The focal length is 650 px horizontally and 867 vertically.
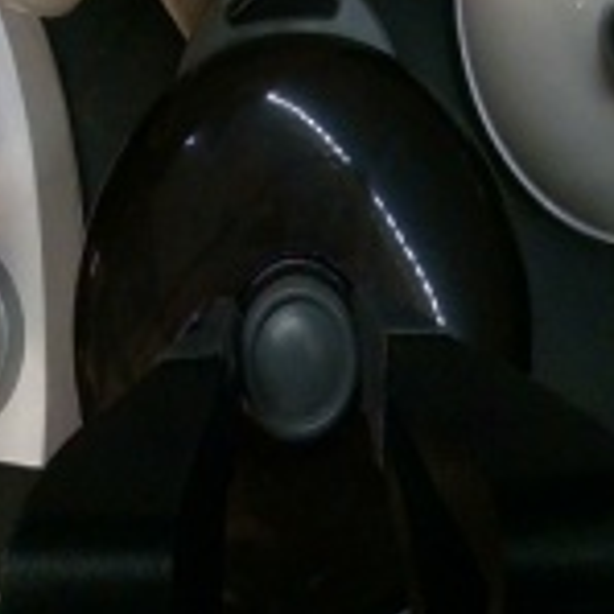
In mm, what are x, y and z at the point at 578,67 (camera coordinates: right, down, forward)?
(68, -45, 163)

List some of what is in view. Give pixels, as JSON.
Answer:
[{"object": "dark-grey pot lid", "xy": [274, 158]}]

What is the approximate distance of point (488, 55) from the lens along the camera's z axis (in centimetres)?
18.6

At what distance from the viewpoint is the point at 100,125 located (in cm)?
21.5

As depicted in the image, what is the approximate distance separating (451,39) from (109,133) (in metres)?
0.118

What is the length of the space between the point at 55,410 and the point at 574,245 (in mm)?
174

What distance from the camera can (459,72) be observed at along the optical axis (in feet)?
0.710

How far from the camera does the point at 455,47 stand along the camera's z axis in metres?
0.216

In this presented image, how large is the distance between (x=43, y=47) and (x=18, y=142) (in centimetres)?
3.0

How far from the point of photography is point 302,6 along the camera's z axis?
0.174 metres

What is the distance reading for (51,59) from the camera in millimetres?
207

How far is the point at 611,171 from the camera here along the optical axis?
173 millimetres

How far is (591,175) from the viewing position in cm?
17.8

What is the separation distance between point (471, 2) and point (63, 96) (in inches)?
5.27

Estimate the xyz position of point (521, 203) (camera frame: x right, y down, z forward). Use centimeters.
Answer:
(7.1, -2.6, 22.0)
